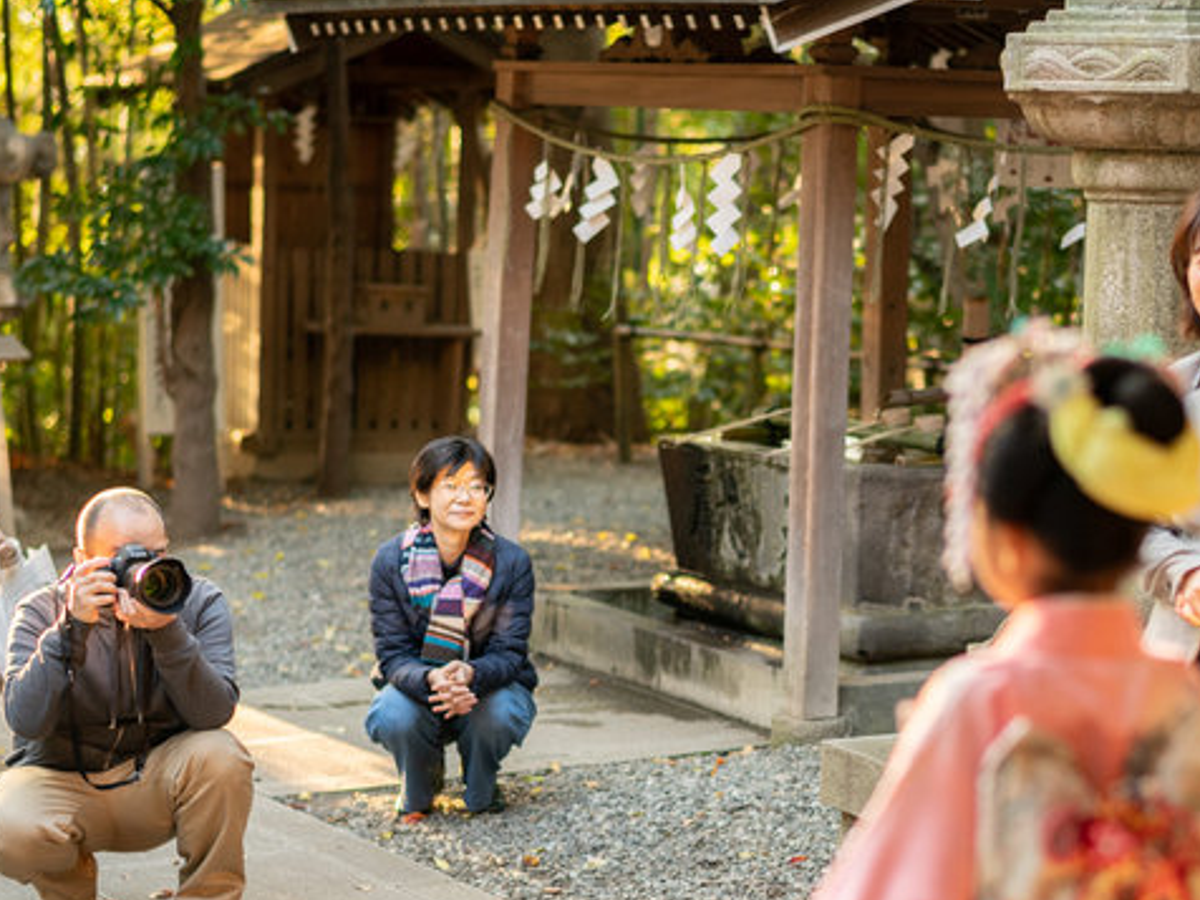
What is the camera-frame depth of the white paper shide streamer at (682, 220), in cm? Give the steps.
Edges: (684, 181), (684, 250)
Real span parallel to the image plane ≈ 26.9 cm
Apparent span = 250 − 181 = 69 px
Focal length ≈ 2060 px
Depth = focal length × real span / apparent span = 2060 × 26.9 / 69 = 803.1 cm
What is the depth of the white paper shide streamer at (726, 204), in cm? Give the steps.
Edges: (728, 153), (724, 256)
Real span parallel to the image plane ≈ 39.1 cm
Apparent span = √((728 − 724)² + (256 − 153)²) = 103 px
Depth = focal length × real span / apparent span = 2060 × 39.1 / 103 = 782.0 cm
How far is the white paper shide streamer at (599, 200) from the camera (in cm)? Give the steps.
Edges: (606, 159), (582, 244)
Real span parallel to the image plane ≈ 35.4 cm
Apparent span = √((606 − 582)² + (244 − 159)²) = 88 px
Depth = focal length × real span / apparent span = 2060 × 35.4 / 88 = 828.7 cm
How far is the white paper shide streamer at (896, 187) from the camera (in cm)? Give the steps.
Edges: (902, 133), (882, 231)
Real span parallel to the image plane ≈ 41.1 cm
Apparent span = √((902 − 882)² + (231 − 133)²) = 100 px
Depth = focal length × real span / apparent span = 2060 × 41.1 / 100 = 846.7 cm
